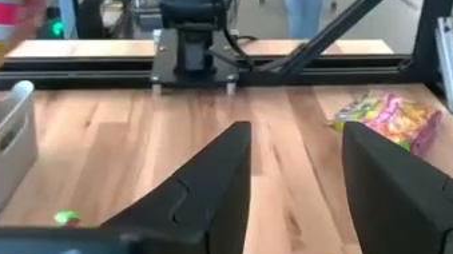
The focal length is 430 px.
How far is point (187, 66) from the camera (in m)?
0.64
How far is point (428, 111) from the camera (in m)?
0.55
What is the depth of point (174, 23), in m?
0.61
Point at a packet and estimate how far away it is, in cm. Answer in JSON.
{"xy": [404, 119], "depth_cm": 52.5}
